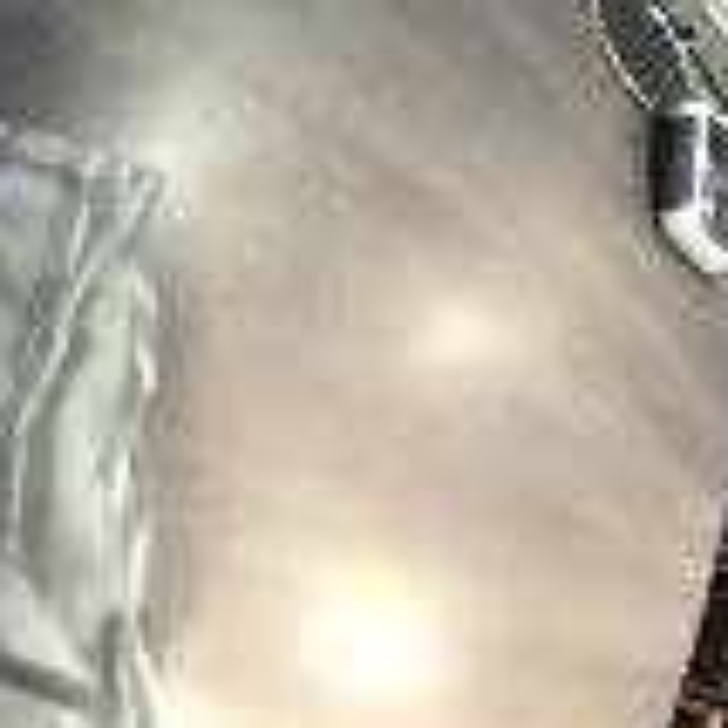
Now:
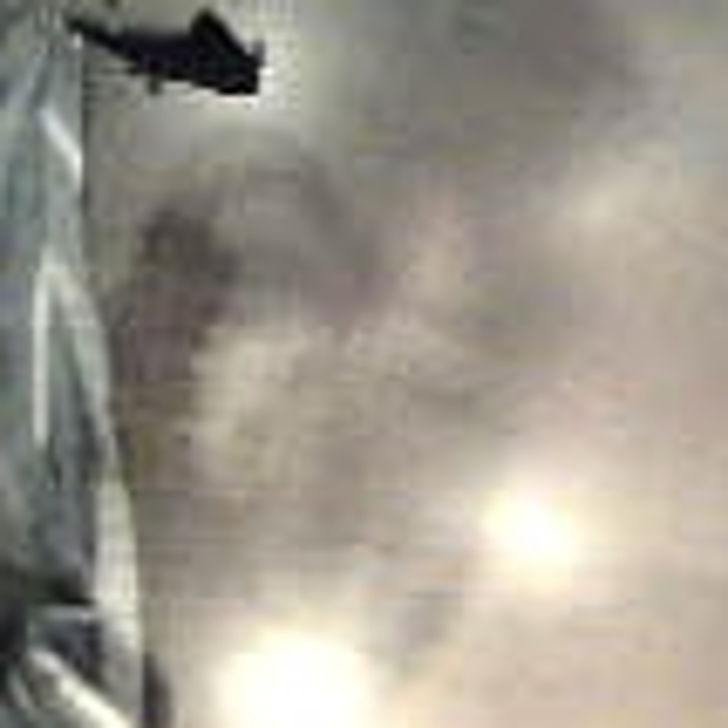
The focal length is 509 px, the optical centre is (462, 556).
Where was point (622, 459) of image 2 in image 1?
[408, 561]
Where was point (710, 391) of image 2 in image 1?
[463, 523]
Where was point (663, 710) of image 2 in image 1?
[446, 725]
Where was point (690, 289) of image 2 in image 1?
[451, 467]
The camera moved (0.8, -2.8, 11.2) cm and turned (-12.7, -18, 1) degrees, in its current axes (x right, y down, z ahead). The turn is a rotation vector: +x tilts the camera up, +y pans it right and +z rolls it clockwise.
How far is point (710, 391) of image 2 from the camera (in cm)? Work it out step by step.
Match in image 1: (463, 523)
Lens distortion: too large to triangulate
Estimated depth ~ 15.0 cm
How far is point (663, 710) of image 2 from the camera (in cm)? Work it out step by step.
Match in image 1: (446, 725)
Lens distortion: too large to triangulate
Estimated depth ~ 19.2 cm
